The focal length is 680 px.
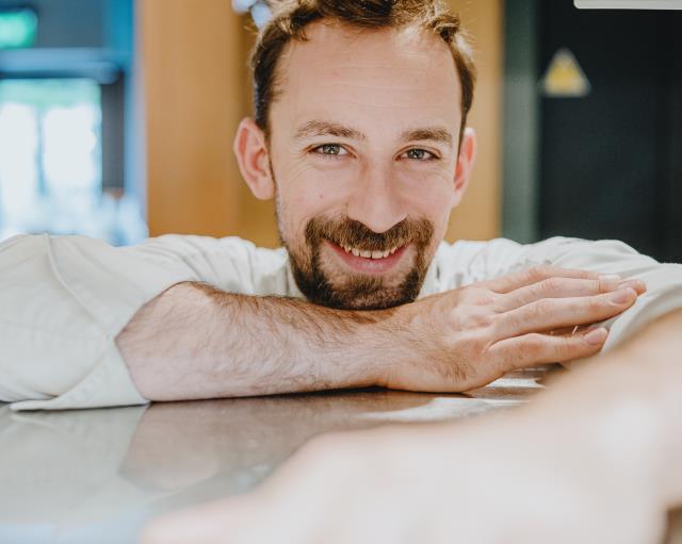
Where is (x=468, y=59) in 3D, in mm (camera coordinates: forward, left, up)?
(1329, -250, 419)

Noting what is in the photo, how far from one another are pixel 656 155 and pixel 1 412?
354 cm

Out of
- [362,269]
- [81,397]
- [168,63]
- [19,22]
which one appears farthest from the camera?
[19,22]

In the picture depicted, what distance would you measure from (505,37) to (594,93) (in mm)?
605

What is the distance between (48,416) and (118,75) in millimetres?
3507

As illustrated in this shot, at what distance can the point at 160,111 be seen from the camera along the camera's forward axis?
3037 millimetres

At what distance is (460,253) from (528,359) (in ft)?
2.18

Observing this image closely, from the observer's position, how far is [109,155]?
3.82m

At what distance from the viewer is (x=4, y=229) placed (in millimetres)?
3682

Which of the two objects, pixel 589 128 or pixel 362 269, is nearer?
pixel 362 269

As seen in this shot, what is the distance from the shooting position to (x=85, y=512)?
0.40 m

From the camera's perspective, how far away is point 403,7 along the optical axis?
3.89ft

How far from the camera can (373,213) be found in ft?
3.55

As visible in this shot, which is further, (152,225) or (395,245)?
(152,225)

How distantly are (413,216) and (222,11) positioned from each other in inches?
94.9

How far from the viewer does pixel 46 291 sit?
0.78 metres

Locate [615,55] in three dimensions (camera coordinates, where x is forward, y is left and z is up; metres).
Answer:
(3.55, -1.44, 1.14)

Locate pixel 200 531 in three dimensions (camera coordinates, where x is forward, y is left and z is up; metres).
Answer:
(0.29, 0.06, -0.11)

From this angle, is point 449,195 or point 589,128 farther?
point 589,128

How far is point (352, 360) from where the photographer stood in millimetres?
781

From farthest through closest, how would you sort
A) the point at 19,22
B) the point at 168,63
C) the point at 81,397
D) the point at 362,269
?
the point at 19,22 → the point at 168,63 → the point at 362,269 → the point at 81,397

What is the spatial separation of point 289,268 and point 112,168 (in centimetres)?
289

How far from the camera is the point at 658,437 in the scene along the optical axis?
34 cm
